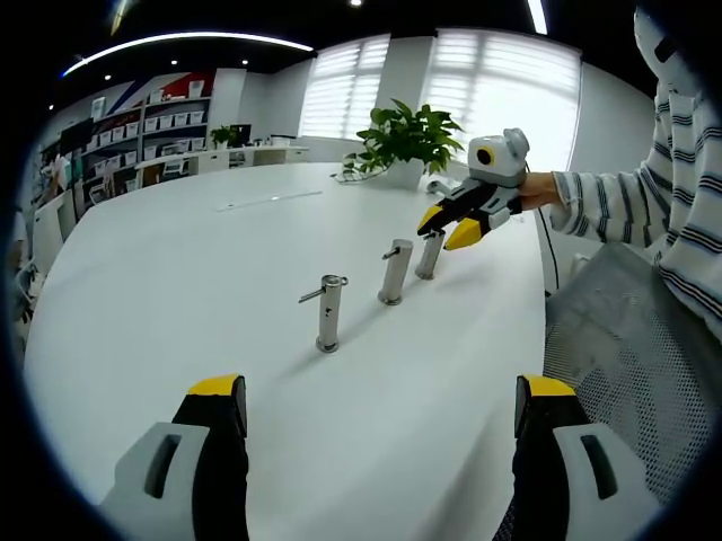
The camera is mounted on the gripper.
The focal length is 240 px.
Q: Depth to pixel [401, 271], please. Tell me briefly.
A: Along the camera's viewing axis, pixel [401, 271] is 22.9 cm out.
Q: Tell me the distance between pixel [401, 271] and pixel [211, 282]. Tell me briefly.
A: The estimated distance from pixel [211, 282] to pixel [401, 271] is 20.4 cm.
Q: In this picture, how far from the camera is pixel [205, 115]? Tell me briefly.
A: In camera coordinates, pixel [205, 115] has a depth of 295.3 cm.
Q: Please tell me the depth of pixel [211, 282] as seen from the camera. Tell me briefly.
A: From the lens, pixel [211, 282] is about 21.6 cm away.
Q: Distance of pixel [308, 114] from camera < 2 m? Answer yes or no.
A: No
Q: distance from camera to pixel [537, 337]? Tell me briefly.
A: Pixel [537, 337] appears at a camera distance of 23.6 cm.
